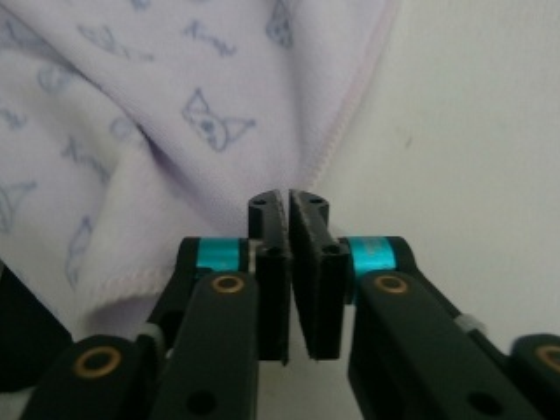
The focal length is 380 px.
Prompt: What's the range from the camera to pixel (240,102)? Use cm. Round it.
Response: ~14 centimeters

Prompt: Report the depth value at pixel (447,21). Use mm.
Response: ~160 millimeters

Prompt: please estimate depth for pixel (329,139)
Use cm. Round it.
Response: ~13 centimeters

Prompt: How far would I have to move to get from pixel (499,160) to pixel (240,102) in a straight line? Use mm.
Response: ~90 millimeters

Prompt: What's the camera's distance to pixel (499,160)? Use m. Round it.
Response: ~0.13 meters

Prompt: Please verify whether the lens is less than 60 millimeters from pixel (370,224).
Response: no

